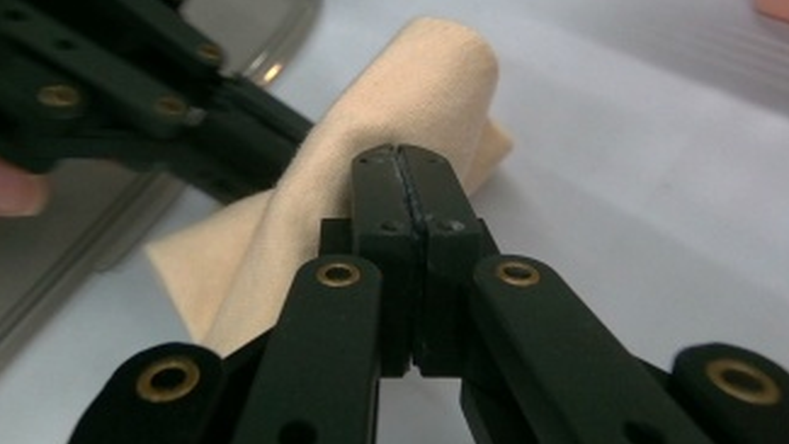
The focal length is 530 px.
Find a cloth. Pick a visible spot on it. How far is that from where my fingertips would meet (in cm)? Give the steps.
Where the fingertips would meet: at (394, 193), depth ≈ 11.2 cm
Cloth: at (423, 78), depth ≈ 9.2 cm
Forward = object depth − fingertip depth = 9.2 − 11.2 = -2.0 cm
Right of the fingertips ≈ 0.3 cm
Down from the fingertips ≈ -2.1 cm
Distance = √(forward² + right² + down²) = √((-2.0)² + 0.3² + (-2.1)²) = 2.9 cm
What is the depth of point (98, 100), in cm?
11.1
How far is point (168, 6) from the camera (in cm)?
14.1
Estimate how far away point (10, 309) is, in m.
0.18
